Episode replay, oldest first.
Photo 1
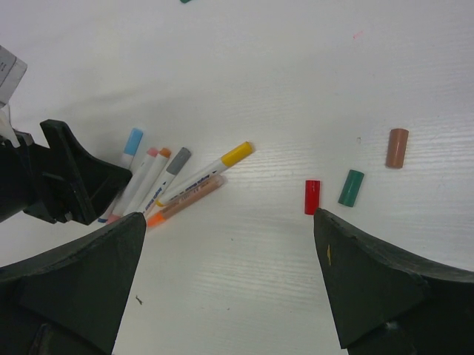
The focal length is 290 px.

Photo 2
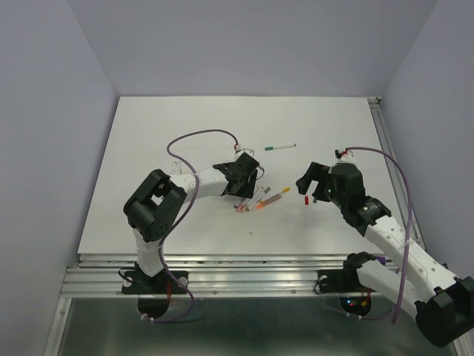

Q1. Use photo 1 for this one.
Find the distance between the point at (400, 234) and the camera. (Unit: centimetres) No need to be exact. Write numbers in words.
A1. Twenty-three centimetres

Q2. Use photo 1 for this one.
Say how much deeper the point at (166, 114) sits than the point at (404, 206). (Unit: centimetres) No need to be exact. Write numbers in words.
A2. Nine centimetres

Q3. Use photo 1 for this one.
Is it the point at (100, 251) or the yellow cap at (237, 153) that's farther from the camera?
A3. The yellow cap at (237, 153)

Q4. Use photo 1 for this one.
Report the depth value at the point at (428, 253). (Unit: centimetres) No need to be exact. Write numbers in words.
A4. Twenty-two centimetres

